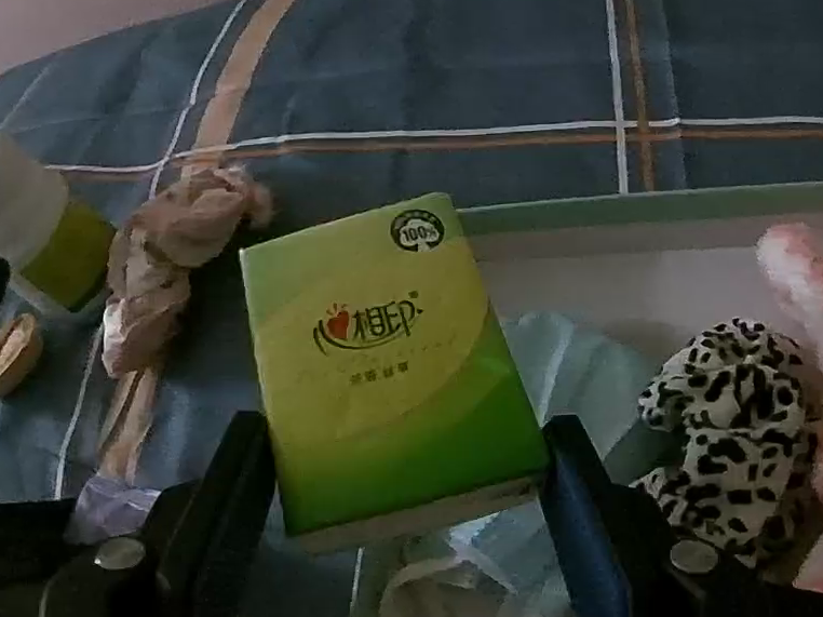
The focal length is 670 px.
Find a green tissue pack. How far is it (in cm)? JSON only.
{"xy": [401, 419], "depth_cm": 11.1}
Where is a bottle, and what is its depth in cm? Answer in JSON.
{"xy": [17, 210], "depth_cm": 25.9}
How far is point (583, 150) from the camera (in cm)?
25.3
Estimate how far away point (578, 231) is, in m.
0.217
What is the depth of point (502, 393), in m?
0.112
